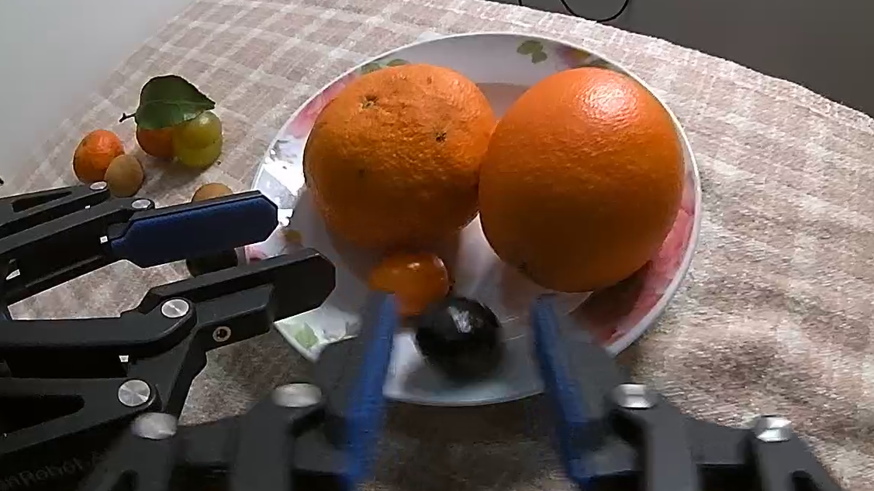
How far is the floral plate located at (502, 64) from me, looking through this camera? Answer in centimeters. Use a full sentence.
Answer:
The floral plate located at (502, 64) is at a depth of 22.9 cm.
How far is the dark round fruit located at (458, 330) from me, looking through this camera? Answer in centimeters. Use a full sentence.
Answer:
The dark round fruit located at (458, 330) is at a depth of 11.7 cm.
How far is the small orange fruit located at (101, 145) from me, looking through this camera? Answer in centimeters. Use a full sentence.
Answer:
The small orange fruit located at (101, 145) is at a depth of 24.5 cm.
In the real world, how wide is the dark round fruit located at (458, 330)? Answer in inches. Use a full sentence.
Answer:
A grasp on the dark round fruit located at (458, 330) requires a jaw opening of about 0.9 in.
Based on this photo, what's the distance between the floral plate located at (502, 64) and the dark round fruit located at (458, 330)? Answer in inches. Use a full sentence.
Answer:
Measured in 3D, the distance from the floral plate located at (502, 64) to the dark round fruit located at (458, 330) is 5.8 in.
